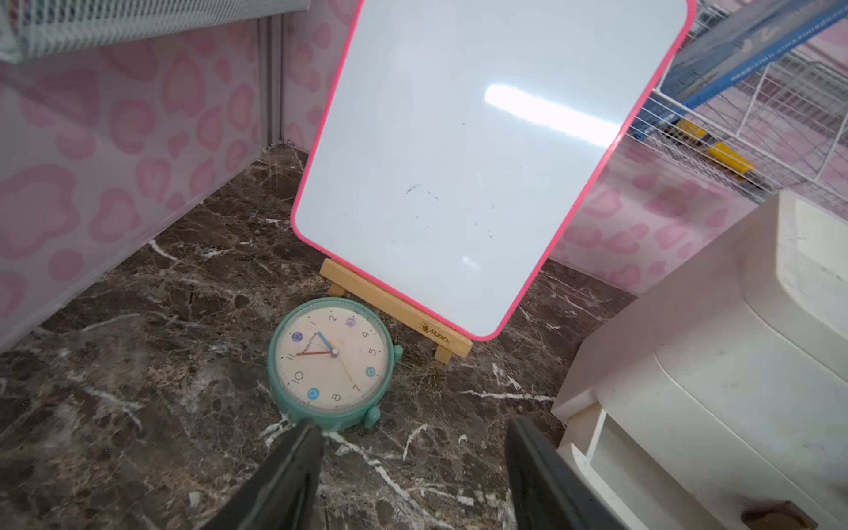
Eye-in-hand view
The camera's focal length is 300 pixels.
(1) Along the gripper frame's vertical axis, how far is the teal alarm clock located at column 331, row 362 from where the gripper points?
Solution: down by 128mm
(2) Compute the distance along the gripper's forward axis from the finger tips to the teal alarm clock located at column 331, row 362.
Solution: 160mm
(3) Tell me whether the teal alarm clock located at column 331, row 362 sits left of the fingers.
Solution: yep
